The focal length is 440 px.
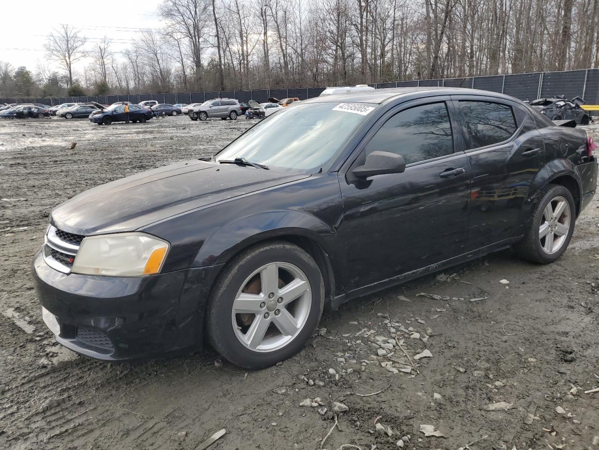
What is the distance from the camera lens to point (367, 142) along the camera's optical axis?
312 cm

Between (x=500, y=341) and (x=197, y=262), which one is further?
(x=500, y=341)

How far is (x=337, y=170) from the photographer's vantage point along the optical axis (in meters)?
2.98

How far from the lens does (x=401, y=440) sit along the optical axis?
2.16m

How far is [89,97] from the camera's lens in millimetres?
72750

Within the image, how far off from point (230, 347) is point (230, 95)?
60.8 meters

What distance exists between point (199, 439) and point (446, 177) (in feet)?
8.12

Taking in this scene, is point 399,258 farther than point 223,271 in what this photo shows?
Yes

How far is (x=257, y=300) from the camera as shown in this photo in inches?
103

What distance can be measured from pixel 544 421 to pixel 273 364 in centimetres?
151

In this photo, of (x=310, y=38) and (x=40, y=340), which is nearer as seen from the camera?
(x=40, y=340)

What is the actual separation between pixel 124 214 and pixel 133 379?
101cm

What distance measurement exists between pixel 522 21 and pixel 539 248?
43145 mm

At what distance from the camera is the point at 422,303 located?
3584 mm

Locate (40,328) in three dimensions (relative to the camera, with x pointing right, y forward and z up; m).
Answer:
(-1.95, 3.31, -0.78)

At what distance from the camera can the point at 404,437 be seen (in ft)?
7.15

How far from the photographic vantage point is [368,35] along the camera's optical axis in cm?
5197

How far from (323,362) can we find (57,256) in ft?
5.76

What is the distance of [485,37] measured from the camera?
4250 cm

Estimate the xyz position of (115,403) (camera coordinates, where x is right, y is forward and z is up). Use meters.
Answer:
(-1.03, 2.47, -1.00)

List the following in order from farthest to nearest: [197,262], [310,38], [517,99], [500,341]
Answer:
[310,38]
[517,99]
[500,341]
[197,262]

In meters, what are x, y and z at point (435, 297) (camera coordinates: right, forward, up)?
(1.15, 3.69, -0.61)

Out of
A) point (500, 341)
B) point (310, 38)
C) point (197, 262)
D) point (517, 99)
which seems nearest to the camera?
point (197, 262)
